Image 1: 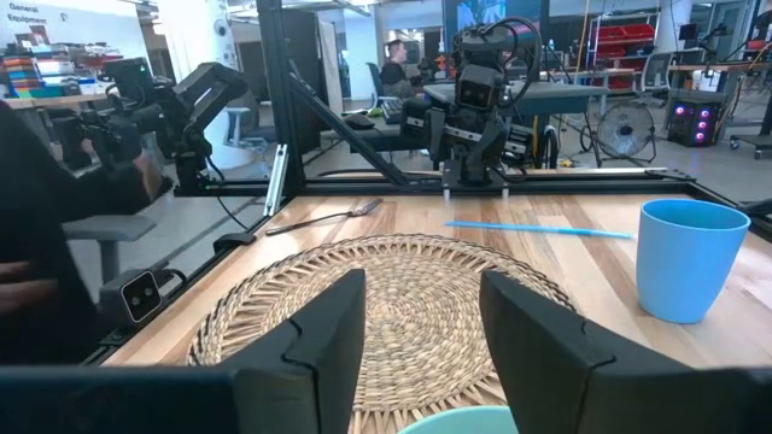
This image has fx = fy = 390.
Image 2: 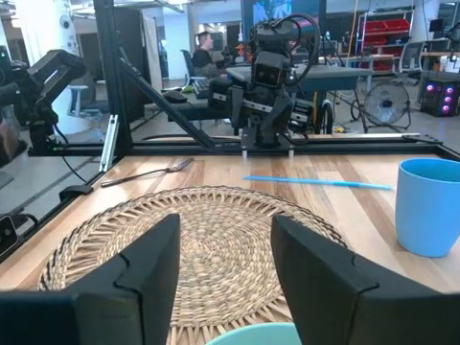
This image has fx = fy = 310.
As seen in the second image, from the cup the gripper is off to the left.
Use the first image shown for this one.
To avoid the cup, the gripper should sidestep left.
